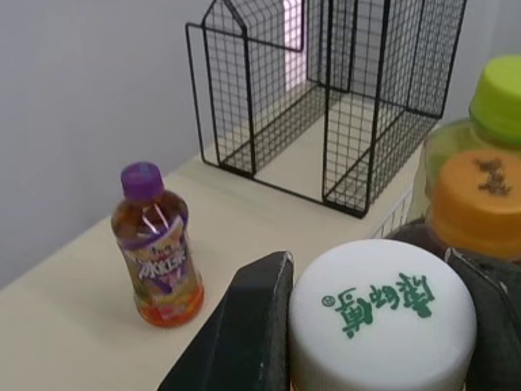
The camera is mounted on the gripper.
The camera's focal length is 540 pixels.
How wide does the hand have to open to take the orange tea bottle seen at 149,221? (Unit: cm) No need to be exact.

5 cm.

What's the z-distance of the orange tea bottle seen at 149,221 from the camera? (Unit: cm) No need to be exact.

41 cm.

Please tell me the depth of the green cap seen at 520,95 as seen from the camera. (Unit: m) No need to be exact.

0.18 m.

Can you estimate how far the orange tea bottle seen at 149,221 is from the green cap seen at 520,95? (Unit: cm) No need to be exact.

31 cm.

